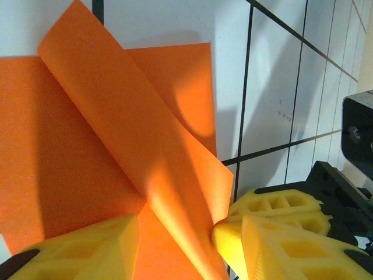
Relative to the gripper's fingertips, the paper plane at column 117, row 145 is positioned 25 mm left, 35 mm up and 2 mm forward.
